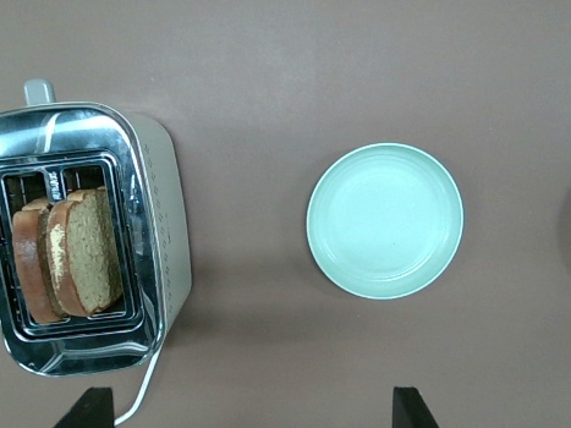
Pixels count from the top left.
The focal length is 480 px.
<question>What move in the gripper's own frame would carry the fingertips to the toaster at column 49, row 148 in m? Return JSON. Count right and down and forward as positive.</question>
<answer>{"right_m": -0.193, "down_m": -0.101, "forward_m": 0.252}</answer>
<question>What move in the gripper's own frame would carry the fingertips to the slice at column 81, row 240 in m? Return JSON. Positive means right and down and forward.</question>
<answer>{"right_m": -0.162, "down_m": -0.023, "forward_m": 0.237}</answer>
